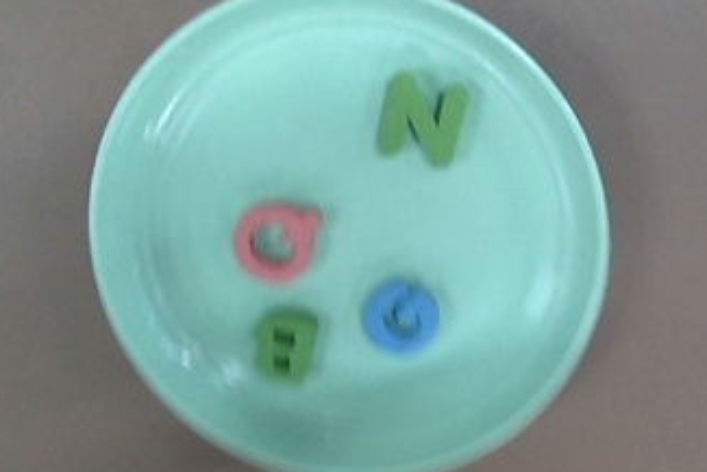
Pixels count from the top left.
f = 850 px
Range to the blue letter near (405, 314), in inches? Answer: Roughly 13.7 inches.
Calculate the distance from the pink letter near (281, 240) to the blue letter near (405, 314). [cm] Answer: The distance is about 5.9 centimetres.
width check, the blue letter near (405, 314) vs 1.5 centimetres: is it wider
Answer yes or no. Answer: Yes.
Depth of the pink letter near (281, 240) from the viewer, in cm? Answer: About 34.4 centimetres.
